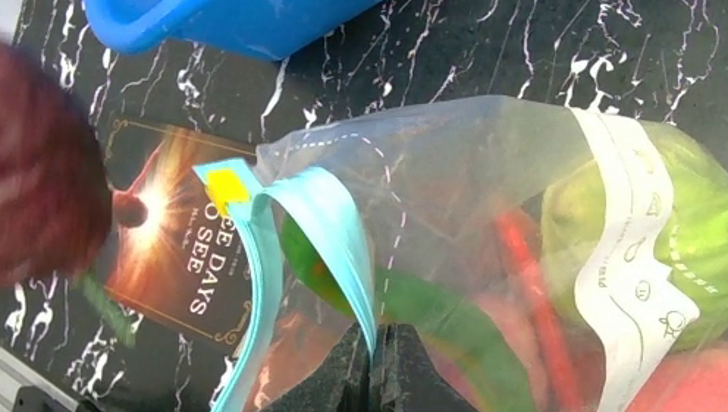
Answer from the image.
how much deeper in the frame is pixel (241, 128) than pixel (6, 140)
[A] 0.577 m
[B] 0.948 m
[C] 0.351 m
[D] 1.558 m
[C]

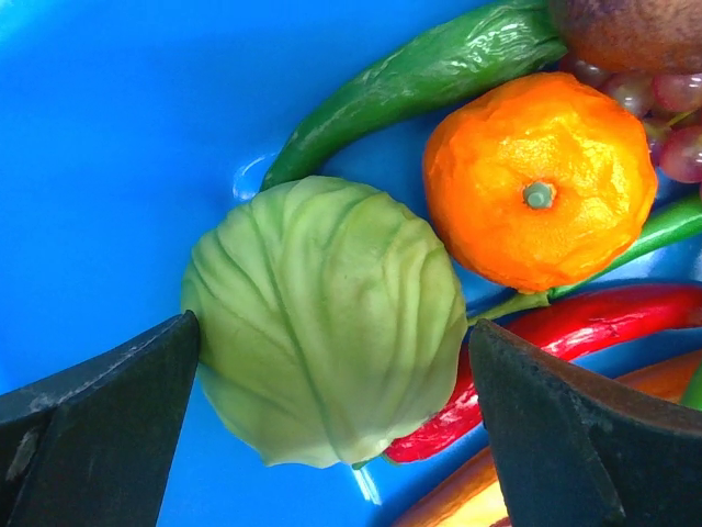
how much deeper in the frame is pixel (348, 482) than pixel (97, 115)
[A] 0.179 m
[B] 0.092 m
[B]

